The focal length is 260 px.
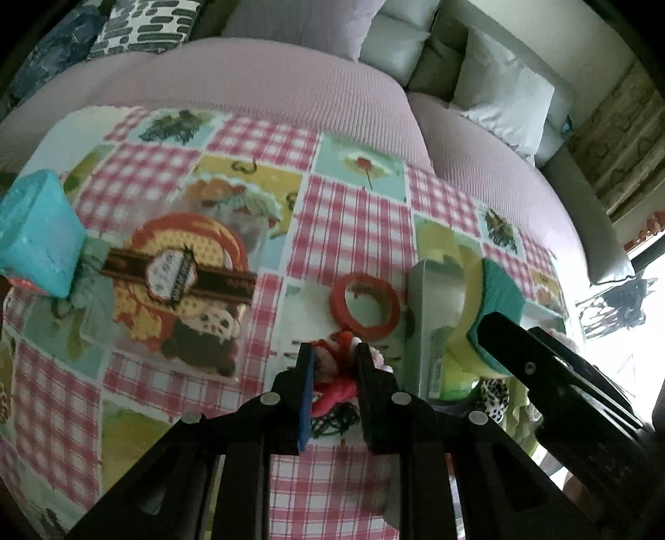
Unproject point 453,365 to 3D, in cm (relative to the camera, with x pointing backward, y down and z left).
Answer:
(-18.4, 6.5, -9.9)

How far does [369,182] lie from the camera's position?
0.905 feet

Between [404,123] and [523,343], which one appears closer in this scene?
[523,343]

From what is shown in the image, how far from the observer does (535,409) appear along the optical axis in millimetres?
176

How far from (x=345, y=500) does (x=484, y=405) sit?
0.132m

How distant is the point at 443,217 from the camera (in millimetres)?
296

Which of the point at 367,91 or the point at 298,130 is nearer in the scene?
the point at 298,130

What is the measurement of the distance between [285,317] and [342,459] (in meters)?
0.116

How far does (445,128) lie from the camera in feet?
1.620

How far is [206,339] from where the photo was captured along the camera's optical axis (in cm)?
11.1

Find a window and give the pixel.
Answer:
(635, 316)

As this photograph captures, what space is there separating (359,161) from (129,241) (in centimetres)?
26.3

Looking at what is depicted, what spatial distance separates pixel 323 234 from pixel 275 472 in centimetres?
19.9

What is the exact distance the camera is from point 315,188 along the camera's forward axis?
248mm

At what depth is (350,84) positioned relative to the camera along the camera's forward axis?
414mm

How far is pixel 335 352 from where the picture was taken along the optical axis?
12.0cm

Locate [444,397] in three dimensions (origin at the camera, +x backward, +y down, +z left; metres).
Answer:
(-0.174, 0.088, -0.089)

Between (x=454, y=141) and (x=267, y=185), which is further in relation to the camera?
(x=454, y=141)
